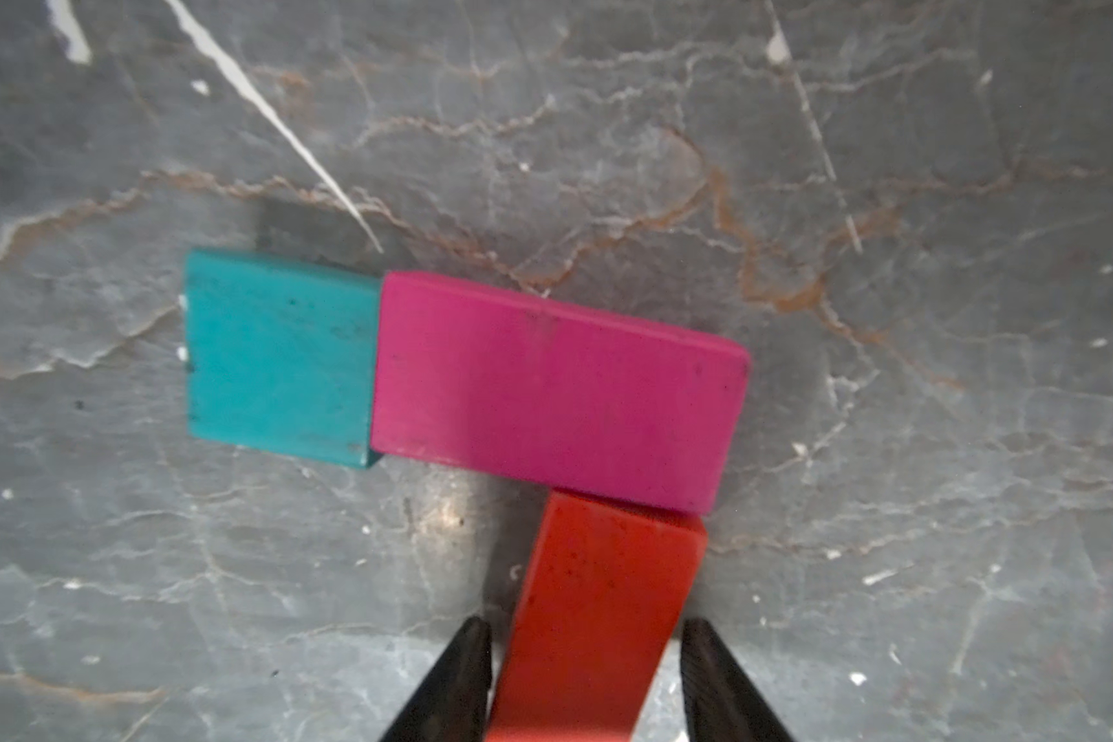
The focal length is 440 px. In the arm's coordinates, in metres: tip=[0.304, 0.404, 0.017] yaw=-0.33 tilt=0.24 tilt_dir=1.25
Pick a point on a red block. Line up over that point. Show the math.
Red block: at (599, 625)
Spot straight below the gripper: (598, 637)
Error right in the picture ≈ 0.000 m
Error up in the picture ≈ 0.012 m
Picture right, in the arm's axes = (cos(yaw), sin(yaw)) = (cos(-0.33), sin(-0.33)) = (0.946, -0.324)
Picture up, in the arm's axes = (-sin(yaw), cos(yaw)) = (0.324, 0.946)
Move = error right × picture right + error up × picture up = 0.000 × (0.946, -0.324) + 0.012 × (0.324, 0.946) = (0.004, 0.011) m
New position = tip + move = (0.304, 0.404) + (0.004, 0.011) = (0.308, 0.415) m
Length of the move = √(0.004² + 0.011²) = 0.012 m
Already lined up (within 0.02 m)? 0.012 < 0.02, so yes
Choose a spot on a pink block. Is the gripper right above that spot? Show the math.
Pink block: at (558, 383)
Spot straight below the gripper: (598, 637)
Error right in the picture ≈ -0.007 m
Error up in the picture ≈ 0.055 m
Picture right, in the arm's axes = (cos(yaw), sin(yaw)) = (cos(-0.33), sin(-0.33)) = (0.946, -0.324)
Picture up, in the arm's axes = (-sin(yaw), cos(yaw)) = (0.324, 0.946)
Move = error right × picture right + error up × picture up = -0.007 × (0.946, -0.324) + 0.055 × (0.324, 0.946) = (0.011, 0.054) m
New position = tip + move = (0.304, 0.404) + (0.011, 0.054) = (0.315, 0.458) m
Length of the move = √(0.011² + 0.054²) = 0.055 m
Lined up (within 0.02 m)? 0.055 ≥ 0.02, so no
